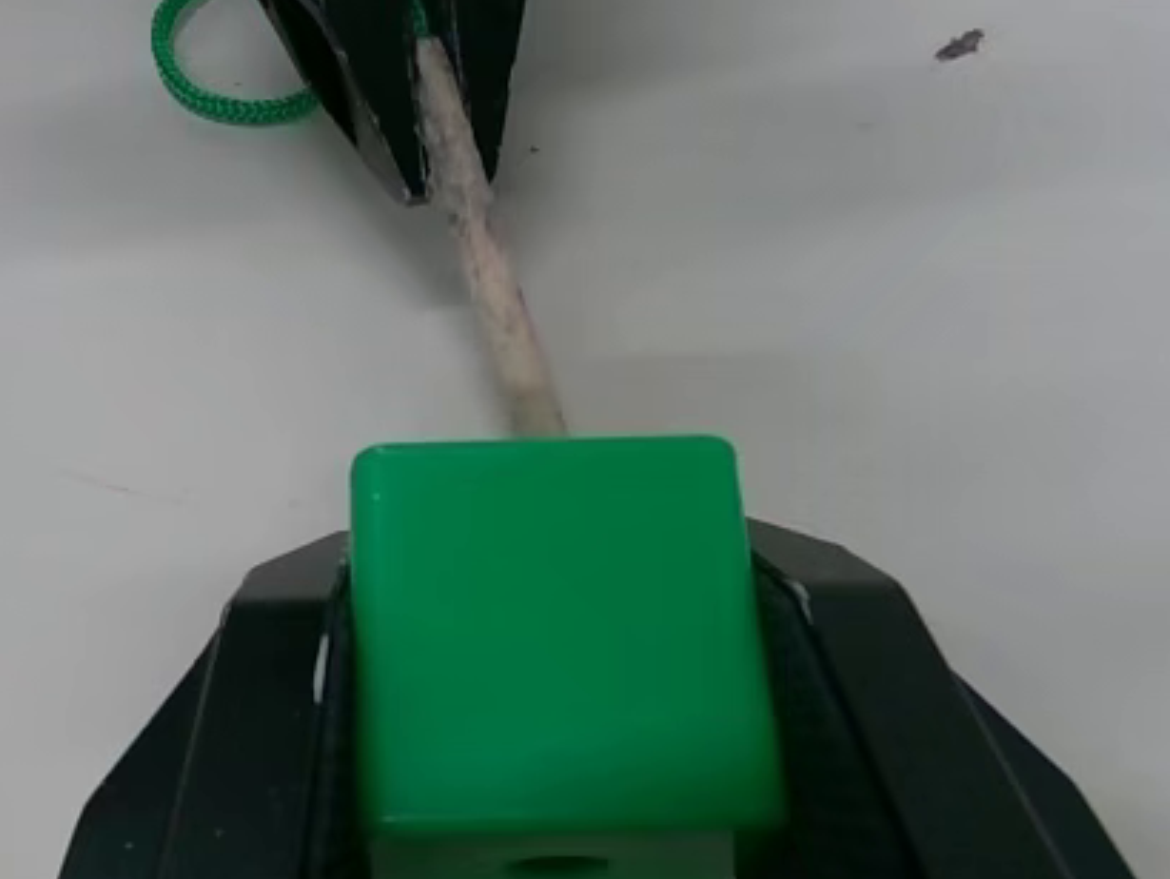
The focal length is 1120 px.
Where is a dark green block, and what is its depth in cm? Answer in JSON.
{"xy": [557, 657], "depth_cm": 7.3}
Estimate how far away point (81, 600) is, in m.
0.10
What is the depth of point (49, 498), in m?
0.11
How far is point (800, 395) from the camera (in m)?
0.11
